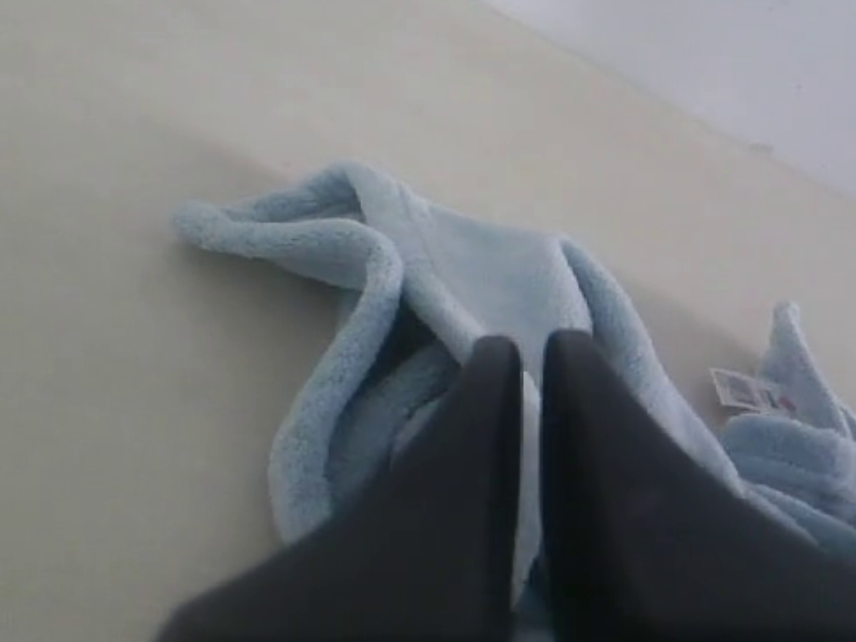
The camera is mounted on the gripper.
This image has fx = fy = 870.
Relative to my fingertips, how far to the side is the small white tag at pixel x=733, y=393 in mm?
=> It comes to 103 millimeters right.
What is the forward (approach-axis) distance from the jaw tips to the small white tag at pixel x=733, y=393 in mm?
=> It's 288 millimeters.
